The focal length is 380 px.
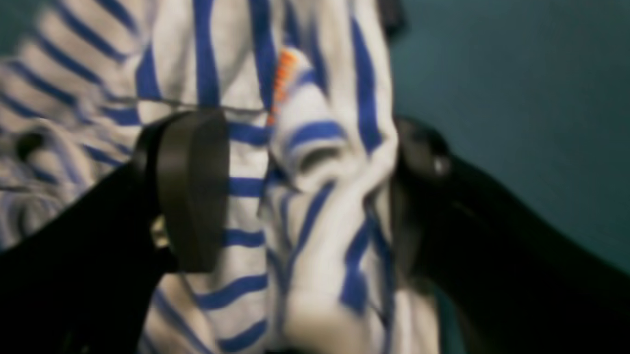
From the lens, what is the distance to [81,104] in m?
0.150

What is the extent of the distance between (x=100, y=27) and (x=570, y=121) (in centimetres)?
17.2

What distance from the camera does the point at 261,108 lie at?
0.361ft

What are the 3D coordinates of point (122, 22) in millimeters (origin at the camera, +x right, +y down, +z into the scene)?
(-79, -63, 148)

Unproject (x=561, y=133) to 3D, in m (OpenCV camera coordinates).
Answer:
(0.069, -0.012, 0.106)

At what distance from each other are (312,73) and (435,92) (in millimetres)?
41

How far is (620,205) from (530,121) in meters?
0.031

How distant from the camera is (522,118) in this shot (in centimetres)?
11.0

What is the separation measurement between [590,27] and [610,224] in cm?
5.3

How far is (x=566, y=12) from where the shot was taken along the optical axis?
10.2 cm

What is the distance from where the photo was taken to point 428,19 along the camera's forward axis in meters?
0.117

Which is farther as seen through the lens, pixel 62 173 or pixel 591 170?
pixel 62 173

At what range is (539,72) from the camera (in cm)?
10.6

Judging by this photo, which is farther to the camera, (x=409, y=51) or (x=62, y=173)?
(x=62, y=173)

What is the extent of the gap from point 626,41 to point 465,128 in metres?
0.044

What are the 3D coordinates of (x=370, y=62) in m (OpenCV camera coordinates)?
(0.015, -0.031, 0.100)

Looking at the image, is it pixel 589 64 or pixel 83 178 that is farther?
pixel 83 178

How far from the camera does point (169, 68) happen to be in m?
0.108

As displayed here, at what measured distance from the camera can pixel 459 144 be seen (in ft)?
0.385

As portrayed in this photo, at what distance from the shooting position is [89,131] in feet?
0.488

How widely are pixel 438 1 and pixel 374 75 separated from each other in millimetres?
38
